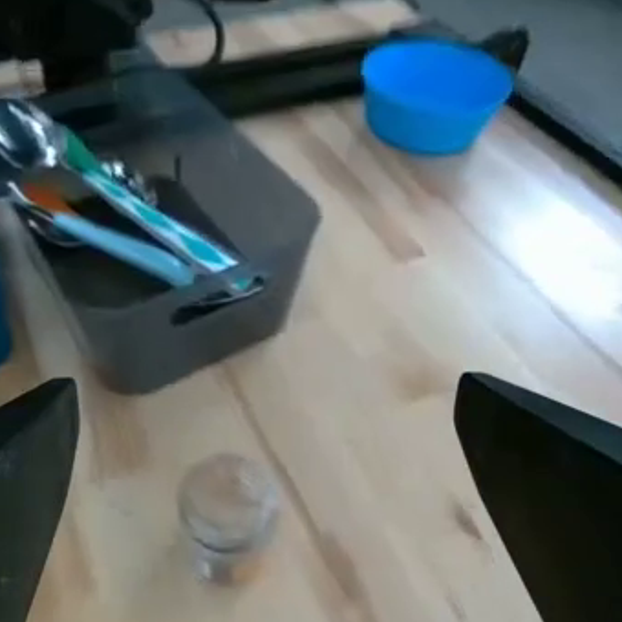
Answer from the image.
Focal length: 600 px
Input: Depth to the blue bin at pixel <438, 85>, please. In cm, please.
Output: 52.0 cm
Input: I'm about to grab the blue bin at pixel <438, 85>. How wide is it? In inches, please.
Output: 4.4 in
